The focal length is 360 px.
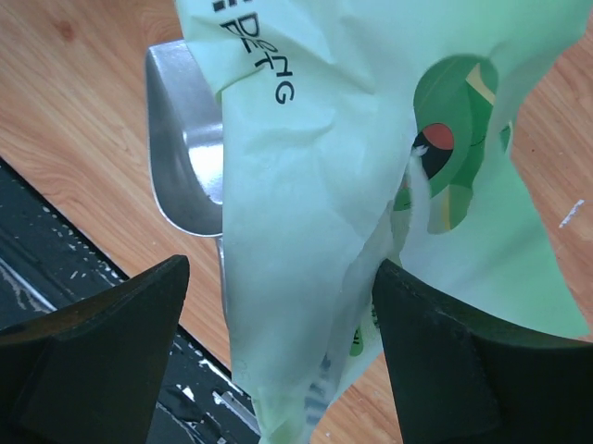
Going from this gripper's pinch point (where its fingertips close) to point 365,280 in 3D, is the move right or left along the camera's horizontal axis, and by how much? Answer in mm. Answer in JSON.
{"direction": "right", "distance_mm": 33}

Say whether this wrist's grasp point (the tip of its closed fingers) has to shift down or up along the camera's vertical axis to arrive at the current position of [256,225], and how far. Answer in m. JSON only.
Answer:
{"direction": "up", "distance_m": 0.018}

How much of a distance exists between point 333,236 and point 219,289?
0.677ft

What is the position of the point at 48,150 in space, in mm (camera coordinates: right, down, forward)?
(-202, -57, 294)

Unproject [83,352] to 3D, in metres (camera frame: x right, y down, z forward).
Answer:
(-0.045, 0.029, 0.076)

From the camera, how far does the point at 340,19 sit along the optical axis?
10.2 centimetres

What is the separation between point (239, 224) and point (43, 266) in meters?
0.278

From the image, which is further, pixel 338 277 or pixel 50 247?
pixel 50 247

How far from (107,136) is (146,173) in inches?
1.69

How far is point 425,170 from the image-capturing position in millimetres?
178

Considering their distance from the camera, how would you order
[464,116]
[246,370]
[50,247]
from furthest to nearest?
[50,247]
[464,116]
[246,370]

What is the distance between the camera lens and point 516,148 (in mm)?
272

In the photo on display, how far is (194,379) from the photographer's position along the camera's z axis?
0.321 meters

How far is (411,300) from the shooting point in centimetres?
10.3

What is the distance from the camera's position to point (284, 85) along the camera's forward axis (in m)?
0.113

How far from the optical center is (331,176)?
11.6 centimetres

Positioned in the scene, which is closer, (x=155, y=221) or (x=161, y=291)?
(x=161, y=291)

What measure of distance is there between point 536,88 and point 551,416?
0.284 metres

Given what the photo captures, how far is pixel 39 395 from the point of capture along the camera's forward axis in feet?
0.207

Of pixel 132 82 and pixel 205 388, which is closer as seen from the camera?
pixel 132 82

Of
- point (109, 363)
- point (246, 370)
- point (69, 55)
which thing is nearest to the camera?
point (109, 363)

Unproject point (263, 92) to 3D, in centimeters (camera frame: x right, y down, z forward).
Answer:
(-1.0, -4.1, 11.5)

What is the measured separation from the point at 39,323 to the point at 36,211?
279mm

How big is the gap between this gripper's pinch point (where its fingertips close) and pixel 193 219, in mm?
135

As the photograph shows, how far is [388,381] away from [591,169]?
233 mm

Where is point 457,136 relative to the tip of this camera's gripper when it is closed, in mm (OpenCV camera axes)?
(87, -61, 28)

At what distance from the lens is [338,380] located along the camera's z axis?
150 mm
